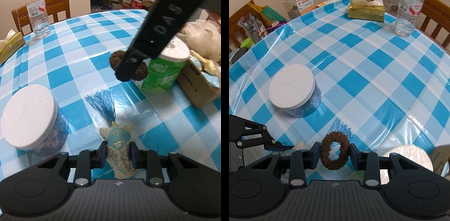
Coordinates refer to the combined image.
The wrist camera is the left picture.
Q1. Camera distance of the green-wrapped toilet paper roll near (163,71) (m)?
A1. 0.190

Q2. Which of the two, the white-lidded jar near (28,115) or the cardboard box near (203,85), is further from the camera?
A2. cardboard box

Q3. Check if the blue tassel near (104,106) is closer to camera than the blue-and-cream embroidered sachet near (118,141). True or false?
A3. false

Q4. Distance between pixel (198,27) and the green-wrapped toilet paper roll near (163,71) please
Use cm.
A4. 24.7

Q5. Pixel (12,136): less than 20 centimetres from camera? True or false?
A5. true

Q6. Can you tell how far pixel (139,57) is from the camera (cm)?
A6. 10.6

